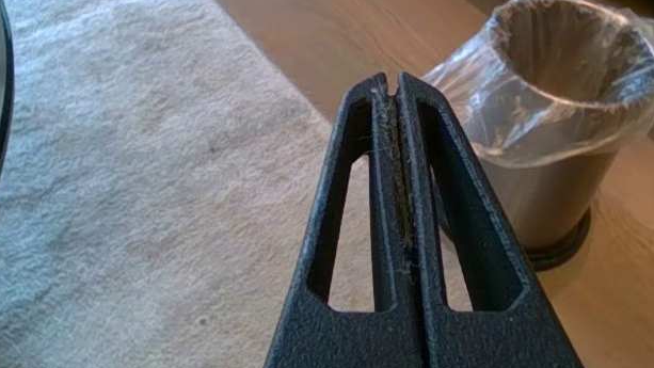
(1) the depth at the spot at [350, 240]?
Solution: 95.4cm.
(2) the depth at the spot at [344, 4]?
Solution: 132.6cm.
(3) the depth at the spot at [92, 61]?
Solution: 117.3cm.
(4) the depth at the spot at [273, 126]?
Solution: 109.8cm.
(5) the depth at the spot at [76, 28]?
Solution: 122.4cm.
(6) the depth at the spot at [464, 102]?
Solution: 74.6cm.
